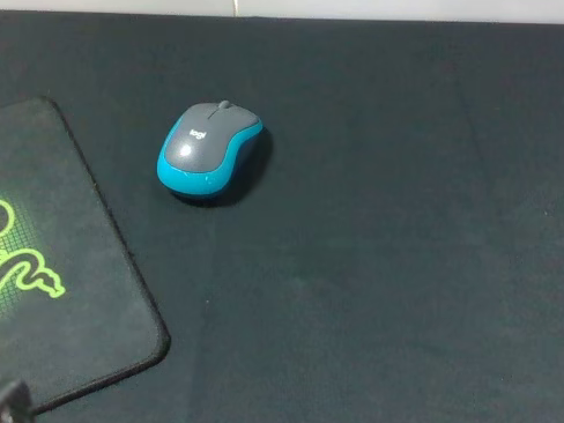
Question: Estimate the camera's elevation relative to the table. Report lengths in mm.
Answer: approx. 362 mm

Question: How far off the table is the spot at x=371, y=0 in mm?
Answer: approx. 21 mm

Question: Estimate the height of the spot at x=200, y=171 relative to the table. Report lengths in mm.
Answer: approx. 30 mm

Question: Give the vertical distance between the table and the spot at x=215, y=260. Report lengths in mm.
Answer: approx. 0 mm

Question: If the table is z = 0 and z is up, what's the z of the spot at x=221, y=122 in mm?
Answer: approx. 40 mm

